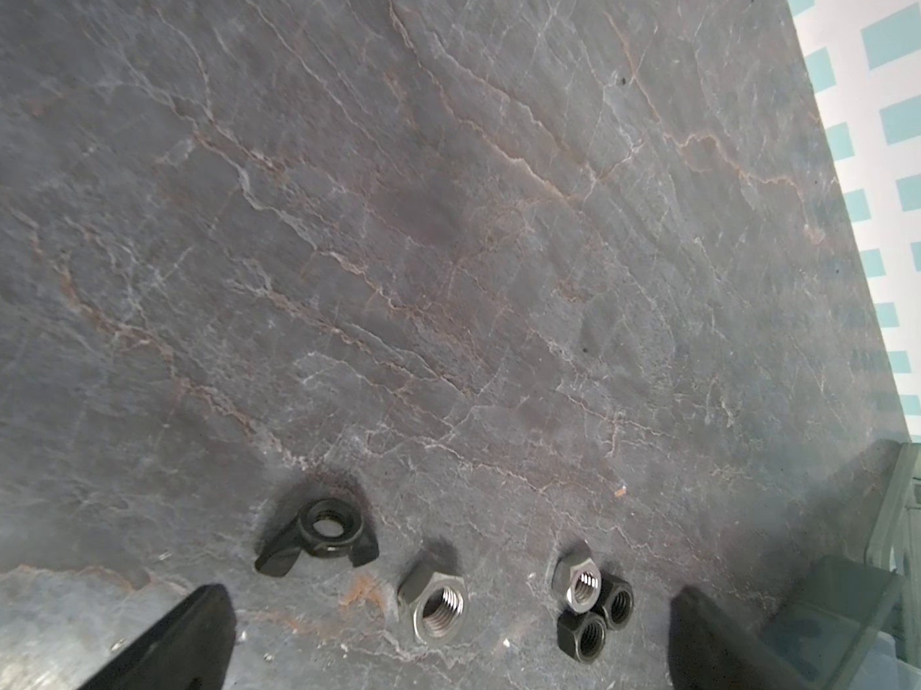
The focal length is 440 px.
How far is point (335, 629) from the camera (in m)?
0.153
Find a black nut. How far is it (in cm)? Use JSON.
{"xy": [579, 629], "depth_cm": 19.9}
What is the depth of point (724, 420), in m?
0.279
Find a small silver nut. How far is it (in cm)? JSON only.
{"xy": [430, 594], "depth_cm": 15.7}
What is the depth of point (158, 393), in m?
0.126
